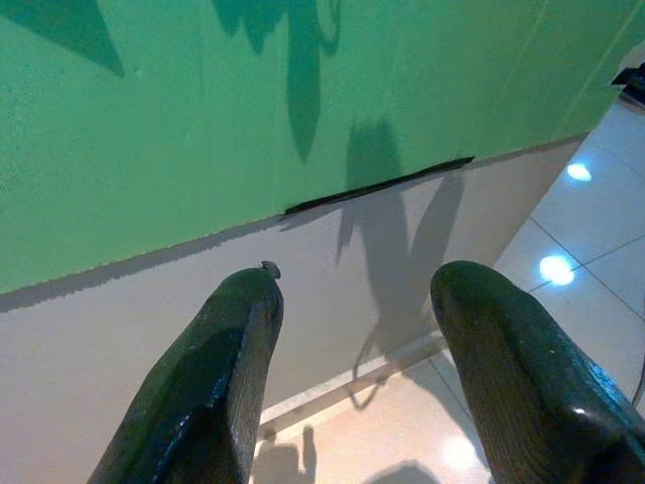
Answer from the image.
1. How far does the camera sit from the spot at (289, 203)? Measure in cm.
30.6
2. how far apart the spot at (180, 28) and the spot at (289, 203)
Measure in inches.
5.7
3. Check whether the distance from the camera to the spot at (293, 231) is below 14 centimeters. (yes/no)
No
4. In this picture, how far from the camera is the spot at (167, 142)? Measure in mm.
218
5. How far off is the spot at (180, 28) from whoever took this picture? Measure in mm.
181
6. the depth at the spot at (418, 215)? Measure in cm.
42.8
